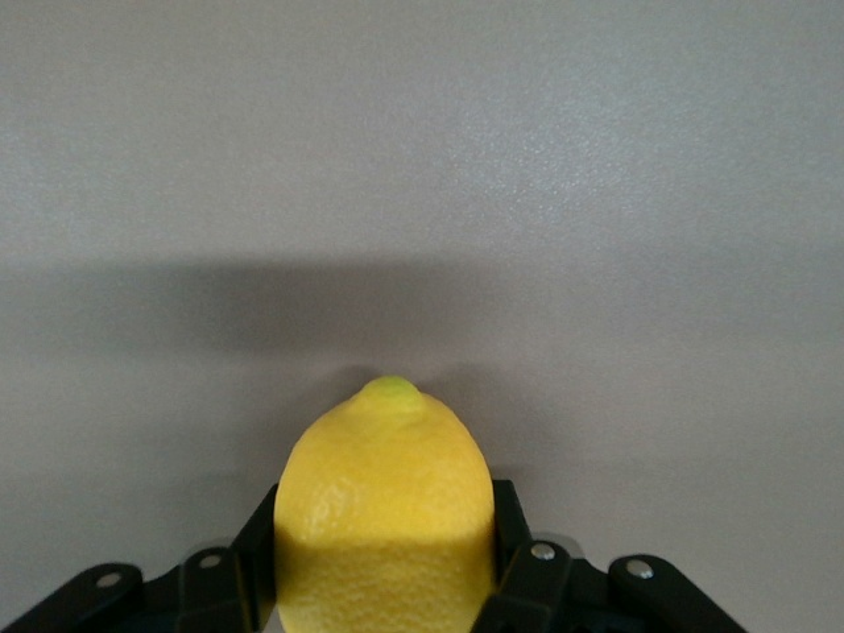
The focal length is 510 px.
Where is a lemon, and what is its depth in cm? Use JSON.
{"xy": [385, 508], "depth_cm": 11.5}
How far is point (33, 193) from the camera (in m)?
0.153
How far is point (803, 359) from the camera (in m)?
0.161
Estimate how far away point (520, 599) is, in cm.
9.3
